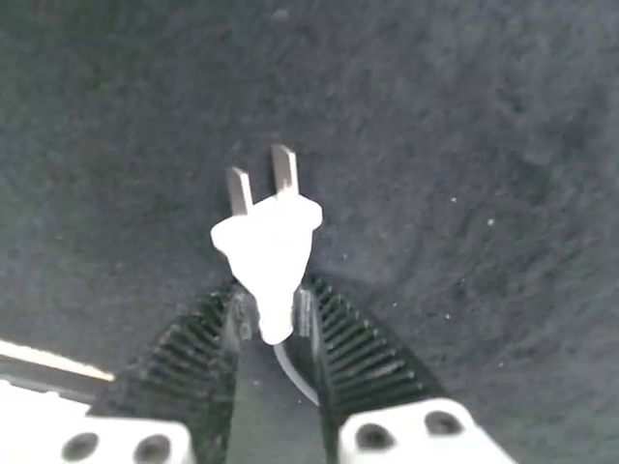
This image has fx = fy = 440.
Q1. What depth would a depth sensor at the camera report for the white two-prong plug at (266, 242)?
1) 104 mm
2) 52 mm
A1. 1

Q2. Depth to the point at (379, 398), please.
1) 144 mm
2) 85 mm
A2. 2

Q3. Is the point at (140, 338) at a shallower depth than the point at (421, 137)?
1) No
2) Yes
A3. 1

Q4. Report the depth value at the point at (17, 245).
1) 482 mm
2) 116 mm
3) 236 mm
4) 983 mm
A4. 2

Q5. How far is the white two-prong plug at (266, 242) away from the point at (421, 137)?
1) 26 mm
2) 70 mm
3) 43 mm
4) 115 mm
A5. 3

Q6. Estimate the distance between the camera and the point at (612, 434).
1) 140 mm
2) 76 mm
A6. 1

